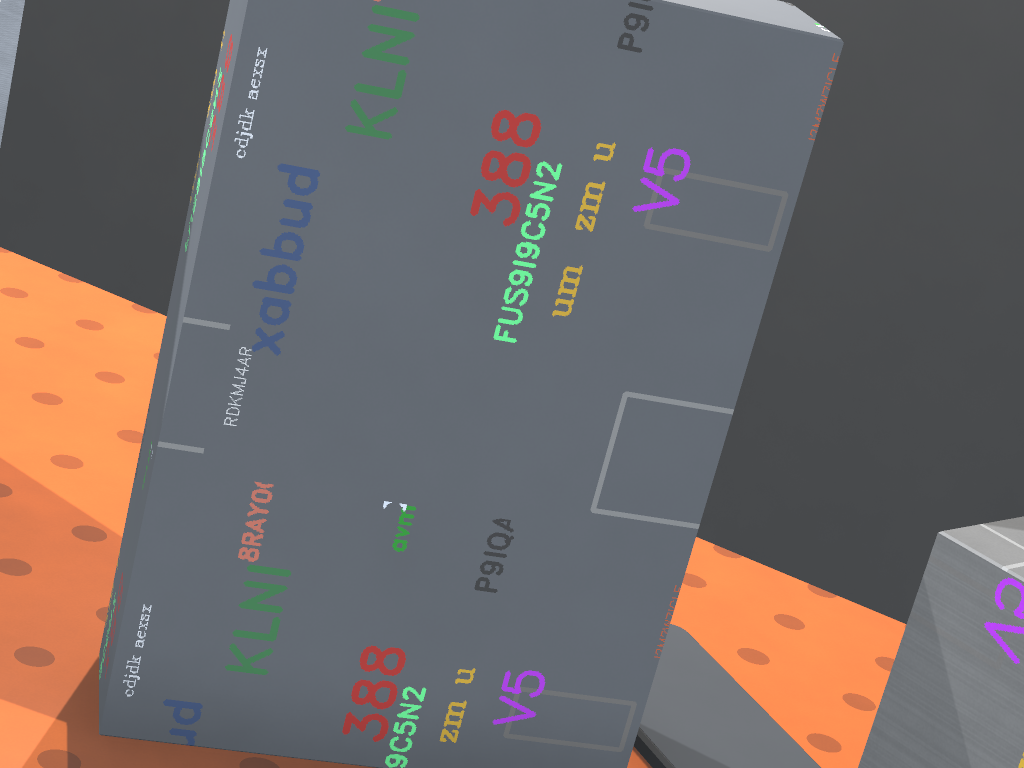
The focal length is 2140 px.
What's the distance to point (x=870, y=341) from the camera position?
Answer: 117 cm.
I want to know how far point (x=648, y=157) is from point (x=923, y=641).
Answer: 18 cm.
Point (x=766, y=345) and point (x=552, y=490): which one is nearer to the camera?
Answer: Point (x=552, y=490).
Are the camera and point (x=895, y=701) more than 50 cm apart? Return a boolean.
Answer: True
